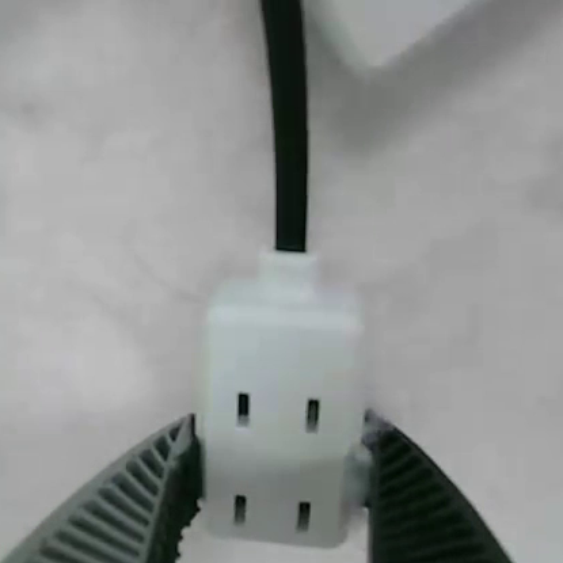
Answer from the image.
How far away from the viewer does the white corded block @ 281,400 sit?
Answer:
0.105 meters.
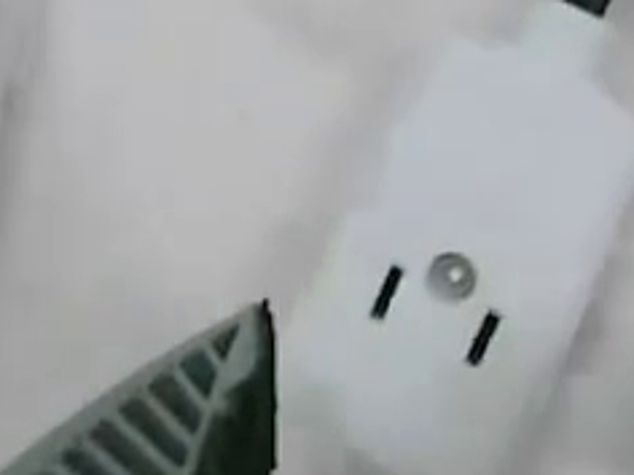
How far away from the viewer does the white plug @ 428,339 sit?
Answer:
0.135 meters.
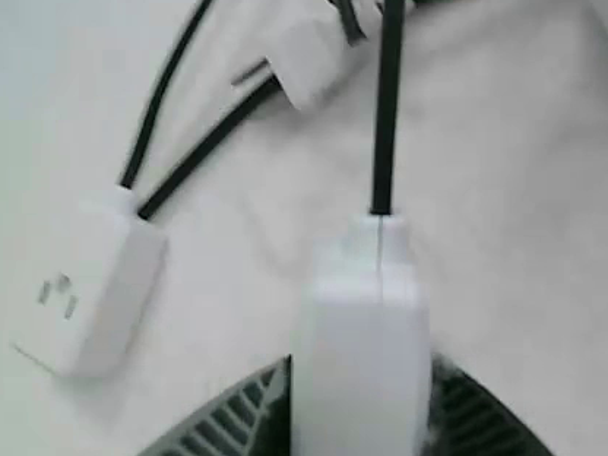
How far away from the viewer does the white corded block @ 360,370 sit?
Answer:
0.109 meters.
